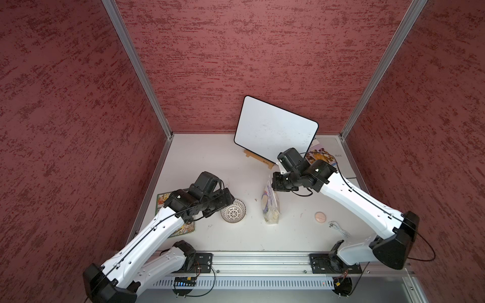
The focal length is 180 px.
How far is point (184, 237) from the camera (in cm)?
82.3
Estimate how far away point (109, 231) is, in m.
0.745
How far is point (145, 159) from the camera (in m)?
0.999
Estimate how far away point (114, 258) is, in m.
0.411
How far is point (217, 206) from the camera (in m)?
0.653
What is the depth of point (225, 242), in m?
0.808
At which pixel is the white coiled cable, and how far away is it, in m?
(334, 224), 0.843 m
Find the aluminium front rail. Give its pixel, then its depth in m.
(242, 259), 0.774 m
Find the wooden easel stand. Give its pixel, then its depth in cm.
(248, 154), 107.3 cm
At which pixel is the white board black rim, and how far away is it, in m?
(268, 130), 0.977 m
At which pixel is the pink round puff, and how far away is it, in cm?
(320, 217), 86.5 cm
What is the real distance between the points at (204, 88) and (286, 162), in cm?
67.8
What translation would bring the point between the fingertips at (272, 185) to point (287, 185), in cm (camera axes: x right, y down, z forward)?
3.5, -2.3, -12.1
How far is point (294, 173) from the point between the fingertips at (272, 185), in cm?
18.4
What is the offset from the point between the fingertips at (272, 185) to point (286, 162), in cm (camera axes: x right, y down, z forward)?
2.1, -10.8, -17.4
